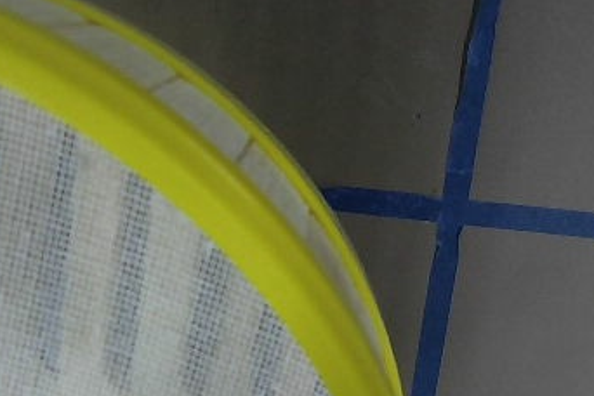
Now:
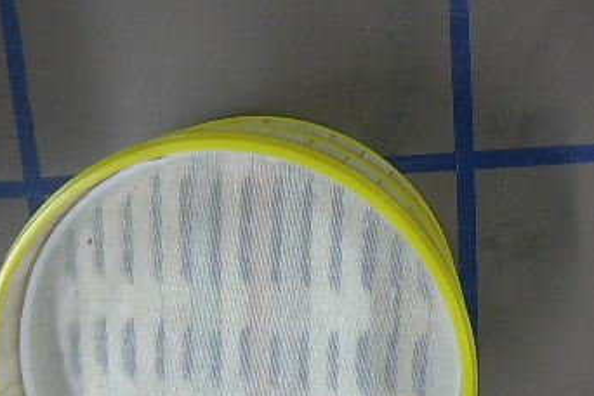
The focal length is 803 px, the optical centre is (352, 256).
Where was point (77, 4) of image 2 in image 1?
out of view
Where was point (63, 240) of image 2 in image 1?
out of view
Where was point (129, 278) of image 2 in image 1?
out of view
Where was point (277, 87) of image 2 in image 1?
out of view
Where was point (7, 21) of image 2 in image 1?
out of view
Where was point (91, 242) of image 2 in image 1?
out of view
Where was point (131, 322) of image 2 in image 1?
out of view
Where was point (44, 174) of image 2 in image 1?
out of view
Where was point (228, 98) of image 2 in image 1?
out of view
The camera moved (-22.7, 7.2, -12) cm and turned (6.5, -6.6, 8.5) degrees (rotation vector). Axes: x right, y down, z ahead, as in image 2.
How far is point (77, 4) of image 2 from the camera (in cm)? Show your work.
Same point in image 1: out of view, so can't triangulate
Estimated depth ≈ 43.2 cm
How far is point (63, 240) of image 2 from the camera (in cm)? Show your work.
Same point in image 1: out of view, so can't triangulate
Estimated depth ≈ 35.6 cm
